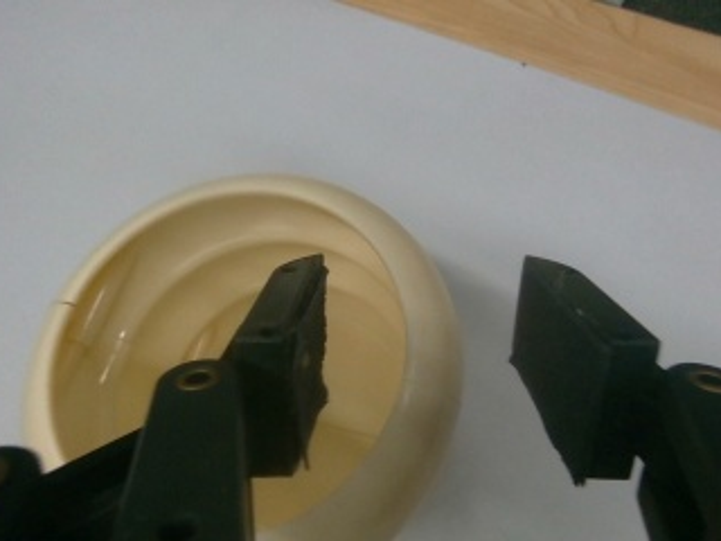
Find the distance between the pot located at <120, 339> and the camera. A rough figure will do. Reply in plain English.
Somewhere near 14 cm.

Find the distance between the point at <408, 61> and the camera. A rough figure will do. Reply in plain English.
Somewhere near 28 cm.

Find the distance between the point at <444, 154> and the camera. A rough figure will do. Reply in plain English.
Somewhere near 25 cm.

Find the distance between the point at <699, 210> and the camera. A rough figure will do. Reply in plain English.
Somewhere near 22 cm.

